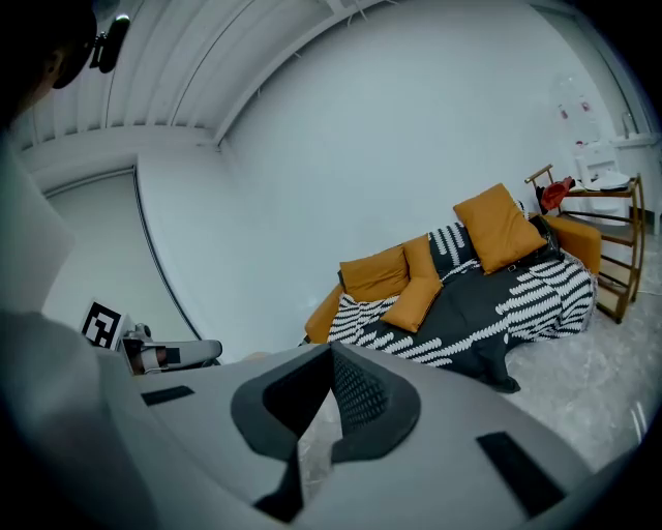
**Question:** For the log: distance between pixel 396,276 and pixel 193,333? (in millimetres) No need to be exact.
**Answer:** About 1629 mm, straight-line.

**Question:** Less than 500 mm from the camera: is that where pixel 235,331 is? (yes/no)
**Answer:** no

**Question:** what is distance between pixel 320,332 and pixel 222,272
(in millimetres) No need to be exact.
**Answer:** Estimated: 1013 mm.

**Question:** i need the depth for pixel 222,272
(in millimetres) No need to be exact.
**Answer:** 1233 mm.

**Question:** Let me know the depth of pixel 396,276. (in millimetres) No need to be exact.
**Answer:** The depth is 1025 mm.

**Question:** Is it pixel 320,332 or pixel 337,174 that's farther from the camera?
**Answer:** That's pixel 337,174.

